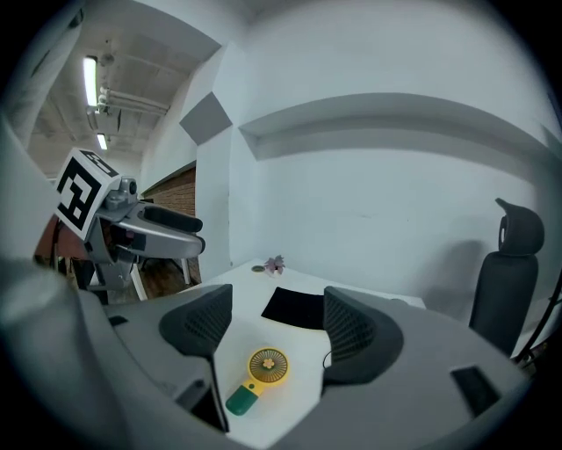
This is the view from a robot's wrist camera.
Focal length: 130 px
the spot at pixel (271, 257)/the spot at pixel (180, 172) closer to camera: spot at pixel (271, 257)
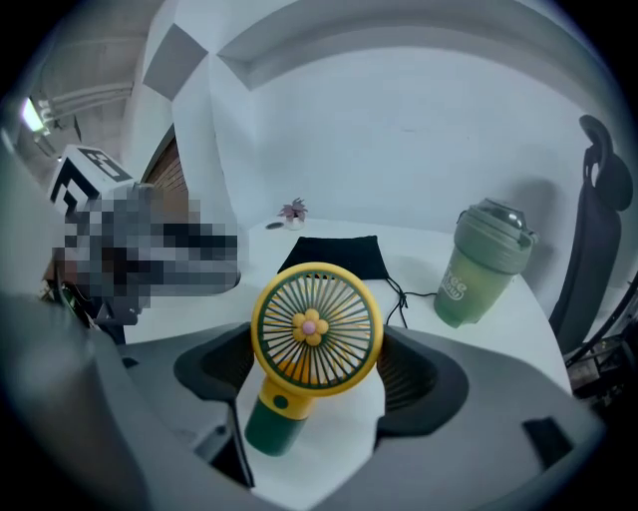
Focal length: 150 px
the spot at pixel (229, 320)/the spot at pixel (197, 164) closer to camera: spot at pixel (229, 320)
